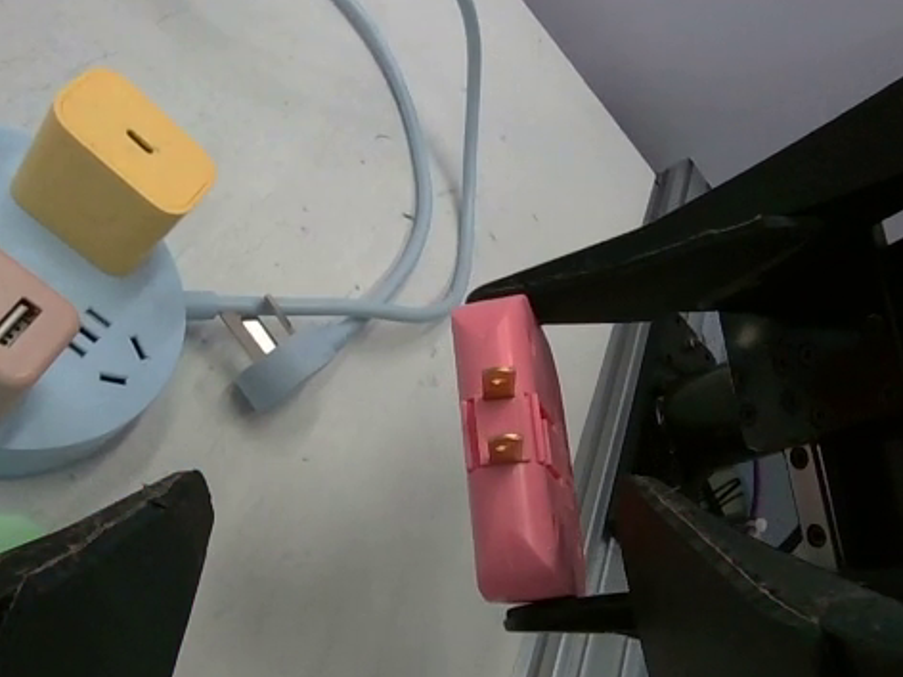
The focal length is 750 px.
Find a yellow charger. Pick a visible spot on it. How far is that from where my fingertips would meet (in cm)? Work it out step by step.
Where the fingertips would meet: at (410, 493), depth ≈ 14.9 cm
Yellow charger: at (113, 173), depth ≈ 19.5 cm
Ahead = object depth - fingertip depth = 19.5 - 14.9 = 4.6 cm
Right of the fingertips ≈ -7.9 cm
Down from the fingertips ≈ -7.8 cm
Distance = sqrt(ahead^2 + right^2 + down^2) = sqrt(4.6^2 + (-7.9)^2 + (-7.8)^2) = 12.0 cm
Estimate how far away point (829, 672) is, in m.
0.068
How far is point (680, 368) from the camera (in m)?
0.501
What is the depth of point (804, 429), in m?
0.181
